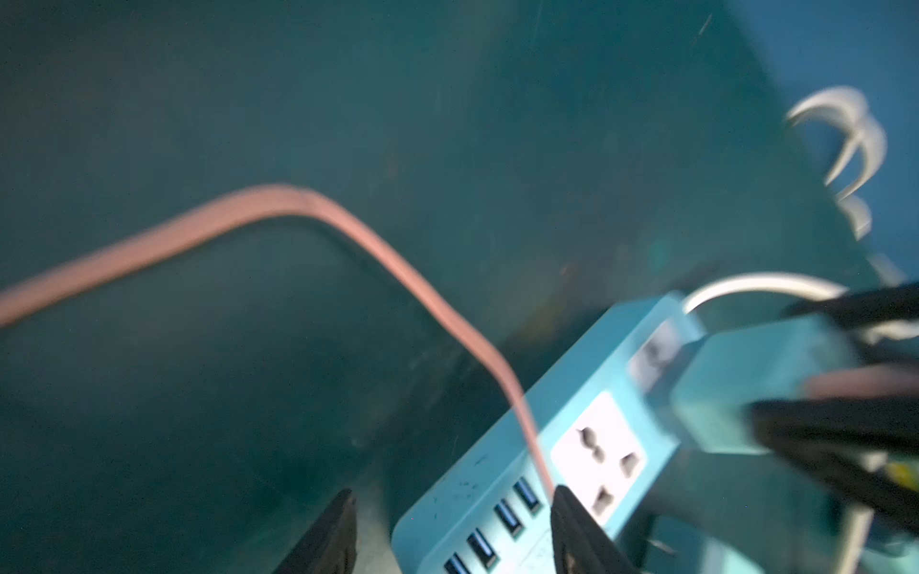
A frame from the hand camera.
Could you estimate how far the blue power strip near [476, 524] is from the fingertips of the gripper, in mm? No need to be exact.
19 millimetres
